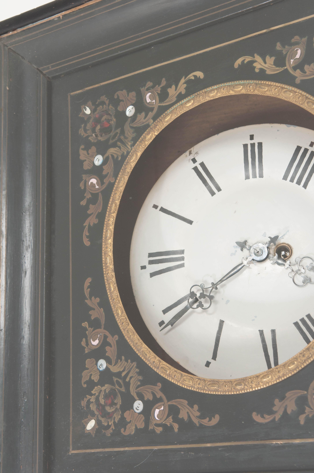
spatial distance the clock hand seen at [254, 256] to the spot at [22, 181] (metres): 0.224
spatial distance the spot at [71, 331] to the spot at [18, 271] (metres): 0.074
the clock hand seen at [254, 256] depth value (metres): 0.534
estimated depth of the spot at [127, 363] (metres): 0.526
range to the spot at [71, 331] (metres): 0.554
